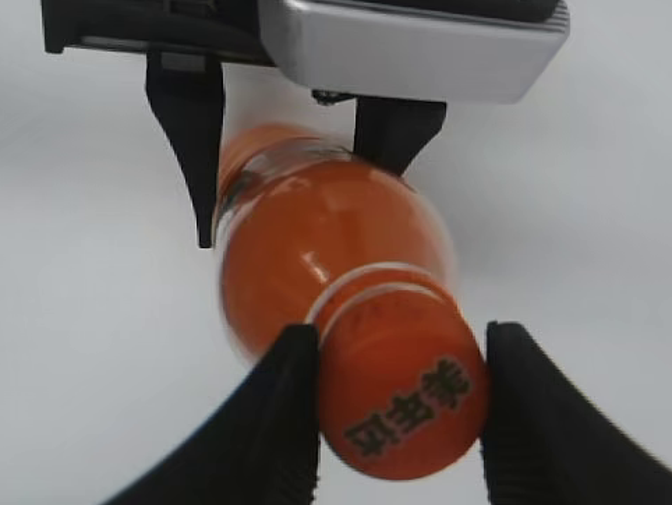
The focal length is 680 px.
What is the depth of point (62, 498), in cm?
33.3
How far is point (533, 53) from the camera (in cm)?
16.7
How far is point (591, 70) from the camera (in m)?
0.372
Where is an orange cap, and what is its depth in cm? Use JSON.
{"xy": [403, 380], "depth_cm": 10.6}
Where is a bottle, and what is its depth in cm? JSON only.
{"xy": [329, 244], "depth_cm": 14.6}
